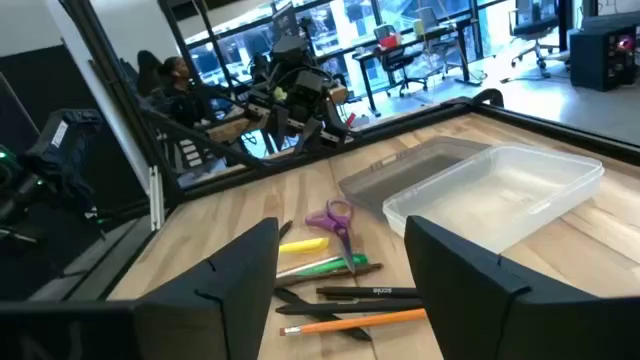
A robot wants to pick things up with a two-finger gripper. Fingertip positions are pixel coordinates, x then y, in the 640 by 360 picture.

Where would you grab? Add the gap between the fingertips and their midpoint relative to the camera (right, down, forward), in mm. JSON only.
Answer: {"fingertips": [[335, 353], [340, 317]], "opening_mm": 38, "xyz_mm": [17, 139, 290]}

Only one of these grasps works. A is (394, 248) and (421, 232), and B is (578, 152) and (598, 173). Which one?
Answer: A

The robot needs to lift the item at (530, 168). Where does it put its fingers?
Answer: [[396, 244], [415, 233]]

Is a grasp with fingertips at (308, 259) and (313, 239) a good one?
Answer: Yes

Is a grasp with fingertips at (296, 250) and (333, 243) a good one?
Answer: No

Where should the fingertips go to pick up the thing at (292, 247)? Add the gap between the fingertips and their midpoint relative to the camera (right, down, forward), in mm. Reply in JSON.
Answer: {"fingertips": [[297, 239], [325, 257]], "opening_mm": 71, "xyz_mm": [-11, 91, 434]}

